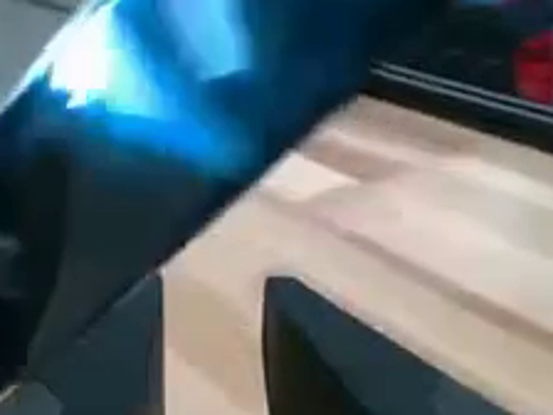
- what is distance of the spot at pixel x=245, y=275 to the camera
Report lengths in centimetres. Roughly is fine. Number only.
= 43
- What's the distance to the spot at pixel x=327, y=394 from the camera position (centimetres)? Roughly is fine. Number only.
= 8
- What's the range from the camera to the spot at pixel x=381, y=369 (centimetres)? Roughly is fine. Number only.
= 8
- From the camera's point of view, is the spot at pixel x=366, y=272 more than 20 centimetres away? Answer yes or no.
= Yes.
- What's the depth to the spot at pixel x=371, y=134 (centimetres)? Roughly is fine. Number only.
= 56
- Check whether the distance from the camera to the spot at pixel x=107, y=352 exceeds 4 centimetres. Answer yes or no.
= Yes.
